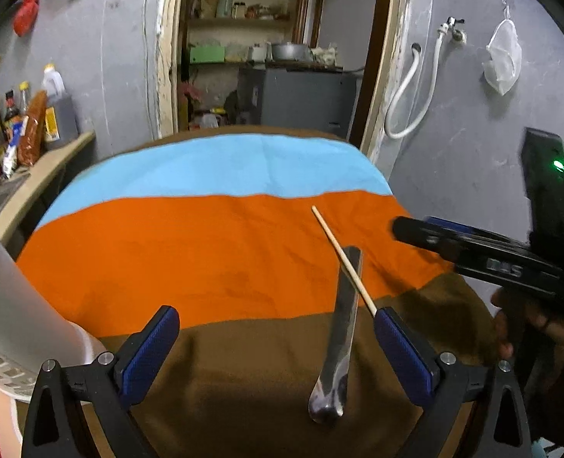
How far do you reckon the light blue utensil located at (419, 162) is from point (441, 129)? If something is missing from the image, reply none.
none
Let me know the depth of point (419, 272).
21.1cm
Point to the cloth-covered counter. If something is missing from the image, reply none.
(203, 250)
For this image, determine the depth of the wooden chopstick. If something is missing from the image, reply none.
20.4cm
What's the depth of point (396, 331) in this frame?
8.4cm
